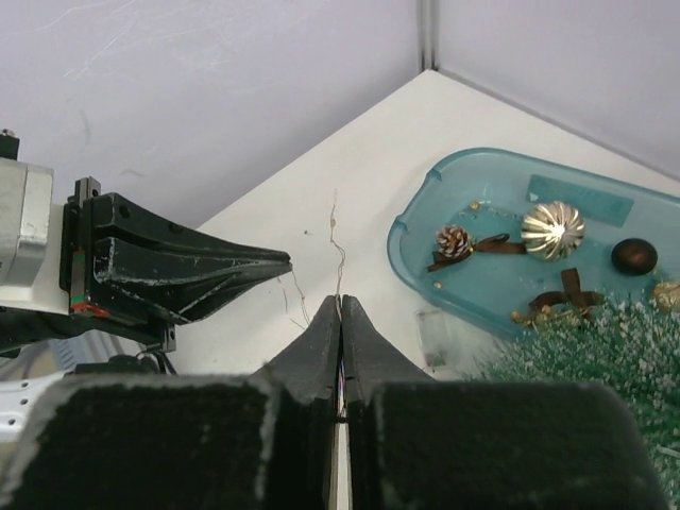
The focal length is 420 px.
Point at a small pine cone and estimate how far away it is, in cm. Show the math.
Location: (452, 238)
Edge pixels: (437, 242), (470, 242)
Span in the image = 470 − 437 = 33 px
Real span ≈ 4.4 cm
Depth = focal length × real span / span in the image = 420 × 4.4 / 33 = 56.0 cm
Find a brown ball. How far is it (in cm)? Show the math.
Location: (633, 255)
Edge pixels: (634, 238), (634, 274)
Span in the image = 274 − 238 = 36 px
Real span ≈ 4.4 cm
Depth = focal length × real span / span in the image = 420 × 4.4 / 36 = 51.3 cm
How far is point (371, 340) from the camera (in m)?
0.10
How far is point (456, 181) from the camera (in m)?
0.60
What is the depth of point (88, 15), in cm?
48.4
